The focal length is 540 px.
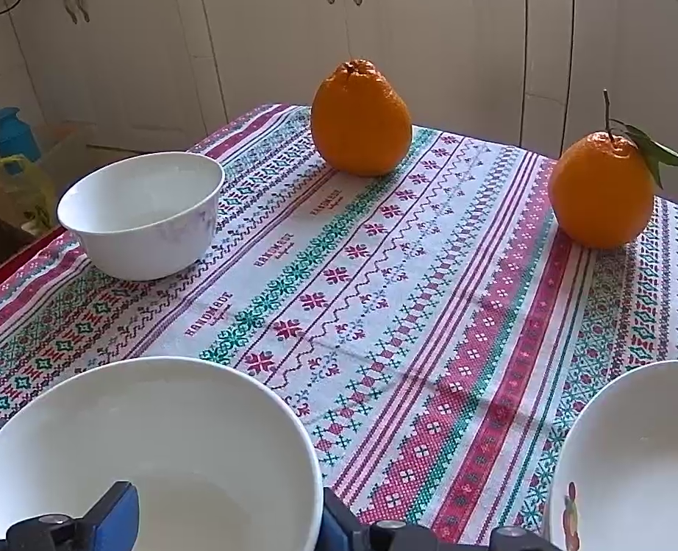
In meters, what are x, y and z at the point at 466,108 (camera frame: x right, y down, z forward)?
(0.270, -0.345, 1.074)

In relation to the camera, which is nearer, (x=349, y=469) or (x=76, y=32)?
(x=349, y=469)

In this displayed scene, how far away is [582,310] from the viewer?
0.322 m

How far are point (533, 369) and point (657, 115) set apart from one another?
847 millimetres

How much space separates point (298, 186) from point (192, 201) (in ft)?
0.328

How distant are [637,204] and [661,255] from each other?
64 millimetres

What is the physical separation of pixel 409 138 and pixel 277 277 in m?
0.170

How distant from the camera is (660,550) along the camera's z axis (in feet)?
0.640

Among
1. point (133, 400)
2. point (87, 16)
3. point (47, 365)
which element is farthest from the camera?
point (87, 16)

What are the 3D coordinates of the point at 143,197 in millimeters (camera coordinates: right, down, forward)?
(-139, -60, 379)

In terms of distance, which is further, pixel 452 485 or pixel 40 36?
pixel 40 36

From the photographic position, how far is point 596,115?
0.936m

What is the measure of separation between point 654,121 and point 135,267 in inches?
37.76

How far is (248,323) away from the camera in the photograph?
314 mm

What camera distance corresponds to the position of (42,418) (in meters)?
0.149

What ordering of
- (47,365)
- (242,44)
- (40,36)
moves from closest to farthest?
1. (47,365)
2. (242,44)
3. (40,36)

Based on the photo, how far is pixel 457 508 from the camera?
8.65 inches

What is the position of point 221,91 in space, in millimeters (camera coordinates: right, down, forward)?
(-281, -482, 1344)

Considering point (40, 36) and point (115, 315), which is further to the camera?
point (40, 36)

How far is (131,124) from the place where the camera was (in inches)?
61.94

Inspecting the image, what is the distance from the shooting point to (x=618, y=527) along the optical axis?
0.206 meters

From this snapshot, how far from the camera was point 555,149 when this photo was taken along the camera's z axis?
1023 mm

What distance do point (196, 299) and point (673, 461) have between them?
0.286 metres
